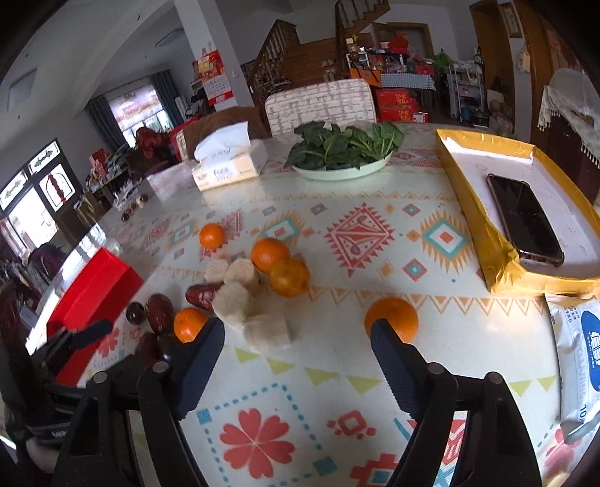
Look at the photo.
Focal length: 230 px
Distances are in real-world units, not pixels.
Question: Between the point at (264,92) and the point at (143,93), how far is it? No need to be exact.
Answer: Somewhere around 15 feet.

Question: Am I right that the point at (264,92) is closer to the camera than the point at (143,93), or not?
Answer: yes

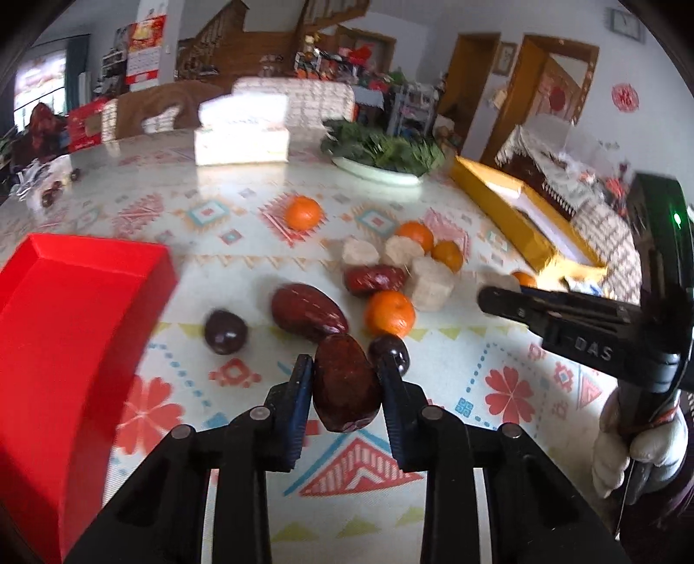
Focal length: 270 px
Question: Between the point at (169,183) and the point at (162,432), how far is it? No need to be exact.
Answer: Somewhere around 1 foot.

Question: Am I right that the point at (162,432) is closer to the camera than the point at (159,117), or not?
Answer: yes

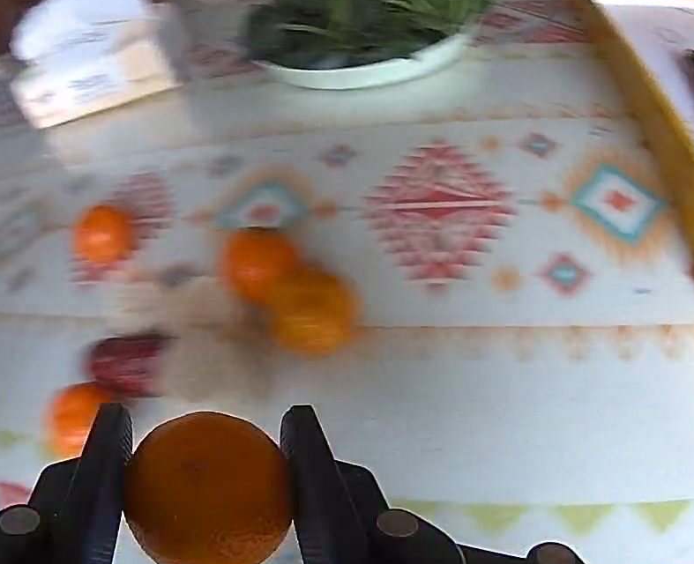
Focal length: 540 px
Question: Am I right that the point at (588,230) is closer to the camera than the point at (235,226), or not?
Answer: yes

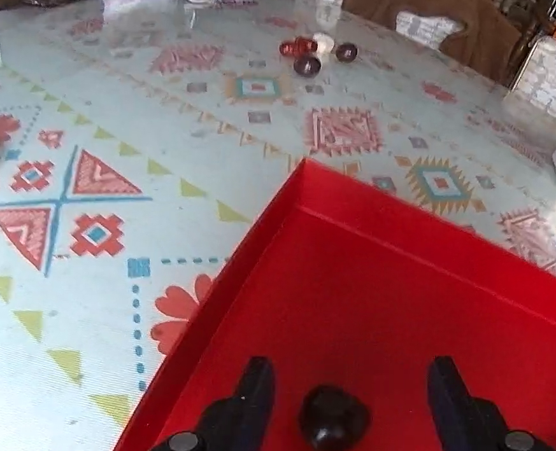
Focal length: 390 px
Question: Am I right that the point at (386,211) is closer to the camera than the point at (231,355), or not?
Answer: no

